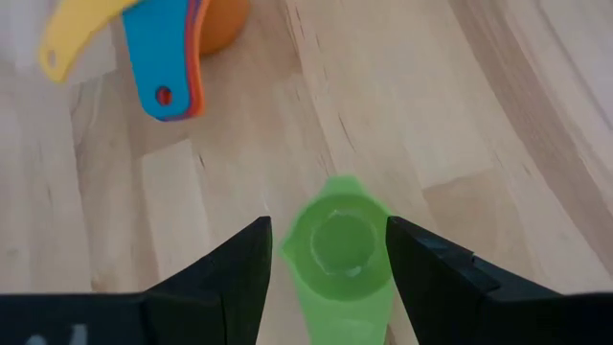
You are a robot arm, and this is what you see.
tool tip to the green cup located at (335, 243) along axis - 5.5 cm.
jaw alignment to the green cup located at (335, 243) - Right 0.7 cm, down 4.2 cm.
